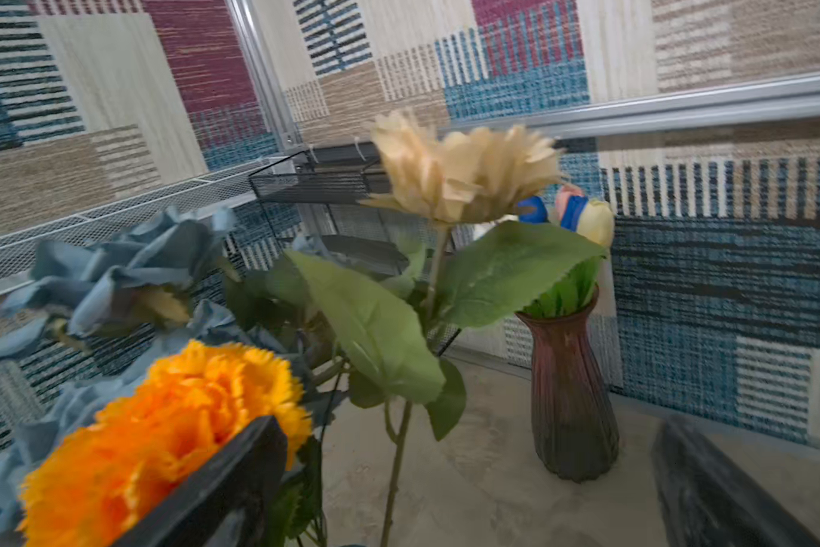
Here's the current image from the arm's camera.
Which vertical edge of the picture, right or left, is nearest to the orange bloom?
(A) right
(B) left
B
If a flash went off at the camera, which object would its light reach last, the long leaf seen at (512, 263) or the orange bloom?
(A) the long leaf
(B) the orange bloom
A
The arm sets a ruler down so it separates the orange bloom from the long leaf. Which side of the ruler is the long leaf on in the image, left or right?
(A) left
(B) right
B
Taking image rows numbered from the top, is the row of the long leaf minus the row of the orange bloom negative or positive?
(A) negative
(B) positive
A
